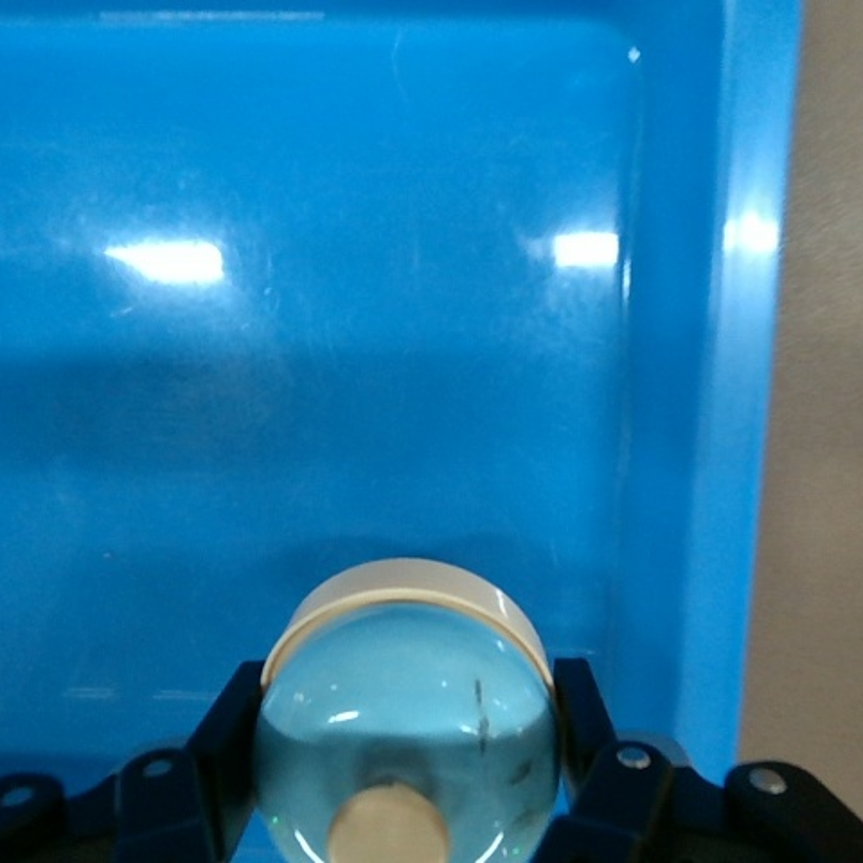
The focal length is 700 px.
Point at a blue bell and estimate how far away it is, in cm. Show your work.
Pixel: (412, 711)
Edges: (259, 710), (556, 710)
Apparent span = 556 − 259 = 297 px
Physical span ≈ 5.5 cm
Distance from the camera = focal length × physical span / apparent span = 700 × 5.5 / 297 = 13.0 cm
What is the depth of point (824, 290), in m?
0.165
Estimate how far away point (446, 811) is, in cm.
11.5
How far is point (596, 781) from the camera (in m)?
0.106
